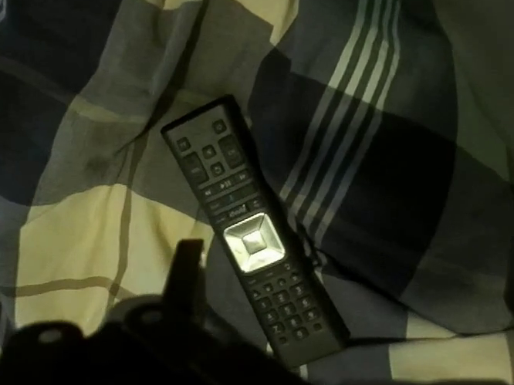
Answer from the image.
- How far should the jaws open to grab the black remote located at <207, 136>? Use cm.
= 4.4
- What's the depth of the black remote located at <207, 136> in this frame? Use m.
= 0.360
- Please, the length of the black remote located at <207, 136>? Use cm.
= 18.4
